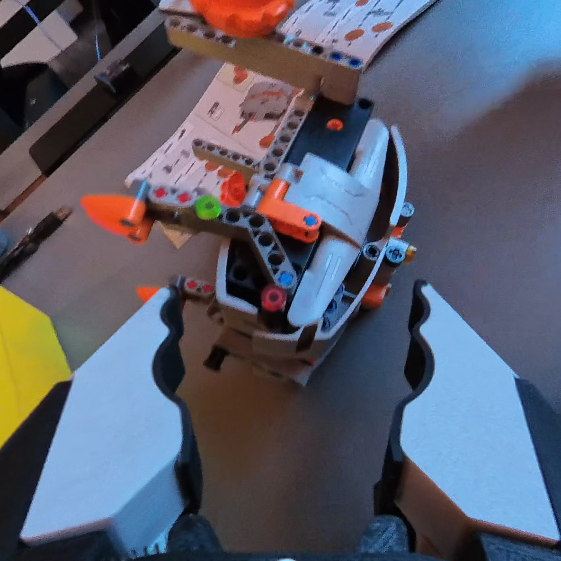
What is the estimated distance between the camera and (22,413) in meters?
0.176

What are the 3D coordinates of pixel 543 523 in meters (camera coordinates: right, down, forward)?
(0.042, 0.039, 0.055)

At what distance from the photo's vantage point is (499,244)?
17.6 centimetres

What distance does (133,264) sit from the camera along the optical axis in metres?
0.294

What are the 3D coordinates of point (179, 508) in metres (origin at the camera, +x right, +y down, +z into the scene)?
(-0.019, 0.044, 0.070)

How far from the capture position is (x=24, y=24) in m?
1.377

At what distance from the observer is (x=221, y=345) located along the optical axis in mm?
147

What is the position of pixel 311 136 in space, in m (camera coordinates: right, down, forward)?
(0.013, -0.054, 0.153)

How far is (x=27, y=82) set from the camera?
1804 mm

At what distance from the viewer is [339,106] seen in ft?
0.528

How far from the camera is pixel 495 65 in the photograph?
0.239 m

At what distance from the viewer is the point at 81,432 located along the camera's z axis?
0.247 ft
